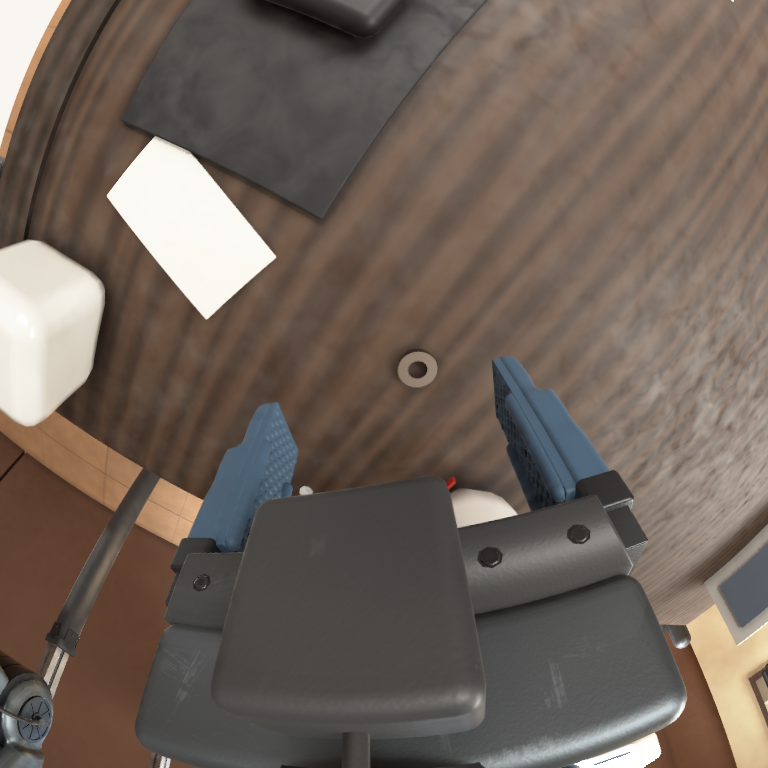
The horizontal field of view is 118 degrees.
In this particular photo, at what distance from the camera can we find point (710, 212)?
0.28m

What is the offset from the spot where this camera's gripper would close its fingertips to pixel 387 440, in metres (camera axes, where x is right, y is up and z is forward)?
(0.002, -0.055, 0.268)

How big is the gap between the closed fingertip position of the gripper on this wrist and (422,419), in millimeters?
260

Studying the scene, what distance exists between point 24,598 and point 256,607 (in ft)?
6.86

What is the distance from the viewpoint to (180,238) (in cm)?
30.4

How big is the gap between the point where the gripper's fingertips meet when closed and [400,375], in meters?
0.22

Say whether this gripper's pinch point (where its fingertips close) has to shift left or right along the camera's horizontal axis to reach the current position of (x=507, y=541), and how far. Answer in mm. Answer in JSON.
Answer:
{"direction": "right", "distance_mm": 21}

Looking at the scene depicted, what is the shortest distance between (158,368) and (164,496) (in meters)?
1.52

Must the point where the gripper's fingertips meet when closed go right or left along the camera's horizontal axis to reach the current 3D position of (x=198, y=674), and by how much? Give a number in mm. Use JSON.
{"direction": "left", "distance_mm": 36}

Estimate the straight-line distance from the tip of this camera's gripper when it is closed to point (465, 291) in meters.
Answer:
0.22

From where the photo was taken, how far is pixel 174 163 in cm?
26.8

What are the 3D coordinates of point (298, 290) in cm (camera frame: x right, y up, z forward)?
(-8.1, 8.8, 33.9)

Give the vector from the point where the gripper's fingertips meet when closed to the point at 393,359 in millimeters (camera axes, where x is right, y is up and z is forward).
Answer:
(8, 35, 218)

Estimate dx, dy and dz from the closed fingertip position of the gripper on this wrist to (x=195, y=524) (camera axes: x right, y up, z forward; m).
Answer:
(-0.059, -0.032, -0.061)

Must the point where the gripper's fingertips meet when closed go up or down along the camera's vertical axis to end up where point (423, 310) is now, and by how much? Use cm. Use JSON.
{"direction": "up", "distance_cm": 8.1}

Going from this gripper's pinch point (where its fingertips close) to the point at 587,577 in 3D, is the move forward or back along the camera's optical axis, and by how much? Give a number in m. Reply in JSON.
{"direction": "back", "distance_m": 0.106}

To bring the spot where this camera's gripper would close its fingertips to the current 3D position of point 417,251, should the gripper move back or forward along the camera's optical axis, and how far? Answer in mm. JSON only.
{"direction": "forward", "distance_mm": 165}

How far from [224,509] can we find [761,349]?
2.302ft

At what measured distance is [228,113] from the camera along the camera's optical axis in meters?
0.25

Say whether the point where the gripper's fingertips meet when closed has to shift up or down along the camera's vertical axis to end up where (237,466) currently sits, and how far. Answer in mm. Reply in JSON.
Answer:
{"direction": "down", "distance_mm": 18}
